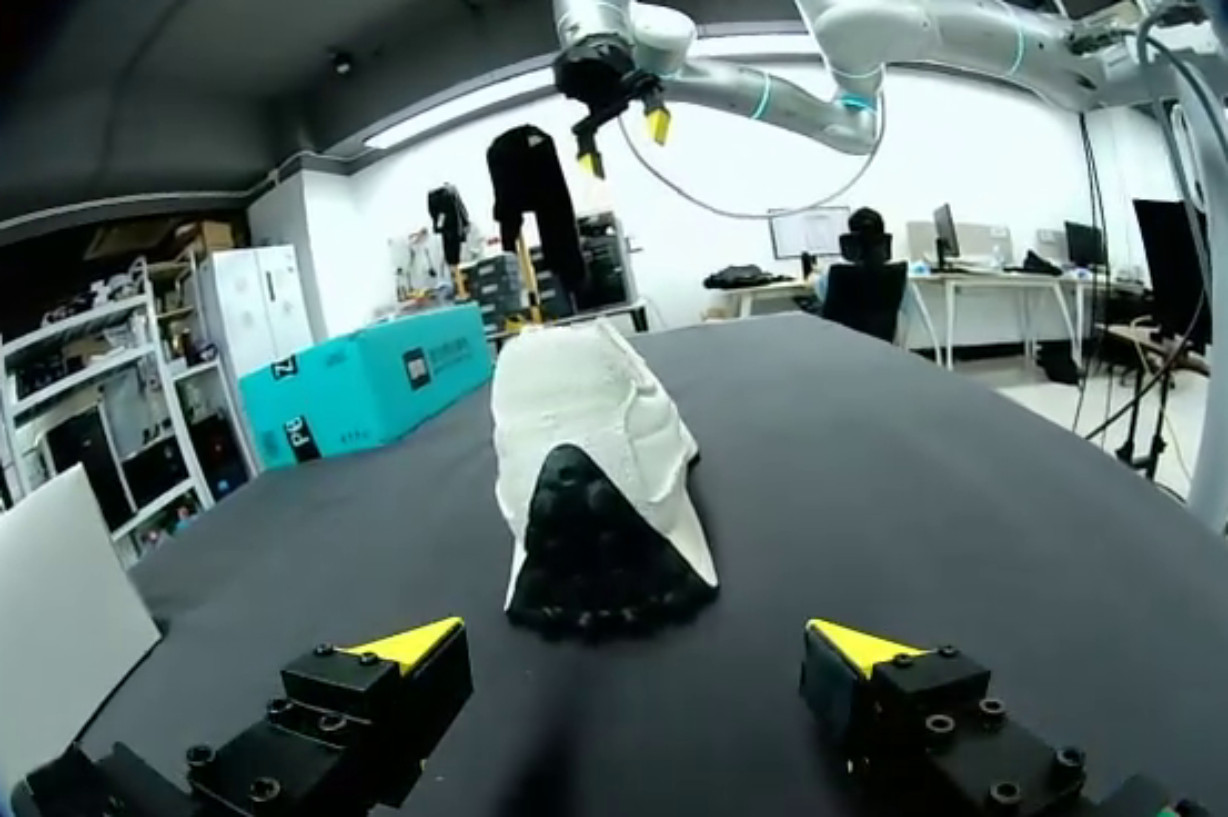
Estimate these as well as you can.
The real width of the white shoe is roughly 7.6 centimetres.
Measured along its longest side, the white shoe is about 11.5 centimetres.
